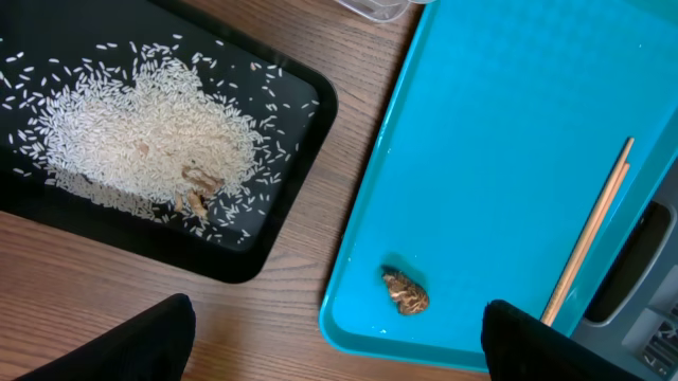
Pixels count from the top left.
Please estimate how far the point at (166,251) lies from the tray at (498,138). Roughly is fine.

32 centimeters

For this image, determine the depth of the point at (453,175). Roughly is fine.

33 centimeters.

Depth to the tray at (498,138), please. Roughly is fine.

Approximately 32 centimeters.

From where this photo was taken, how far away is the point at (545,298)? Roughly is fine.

Its depth is about 40 centimeters.

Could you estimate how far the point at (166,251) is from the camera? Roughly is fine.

Close to 29 centimeters.

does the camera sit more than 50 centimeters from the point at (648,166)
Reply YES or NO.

NO

